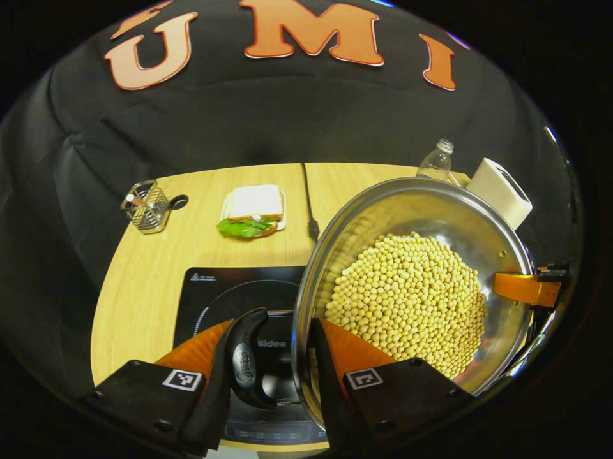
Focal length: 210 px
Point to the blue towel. I don't see any blue towel in this image.
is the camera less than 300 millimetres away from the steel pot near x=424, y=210 Yes
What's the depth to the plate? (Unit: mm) 413 millimetres, roughly.
